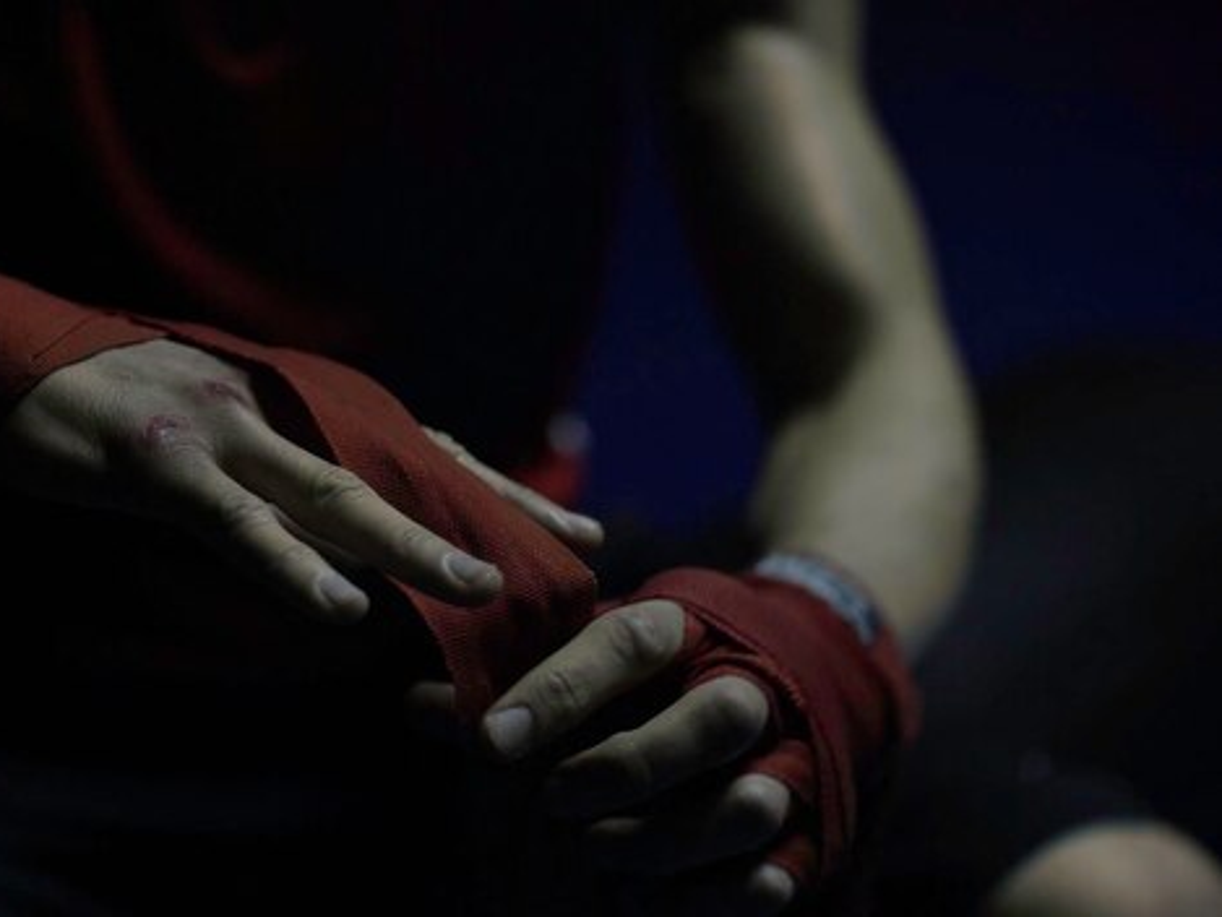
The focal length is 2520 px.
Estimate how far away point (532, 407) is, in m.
0.99
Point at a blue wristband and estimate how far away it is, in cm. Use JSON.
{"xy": [827, 590], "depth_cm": 83.7}
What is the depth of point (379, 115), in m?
0.89
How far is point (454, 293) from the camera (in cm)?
93.4
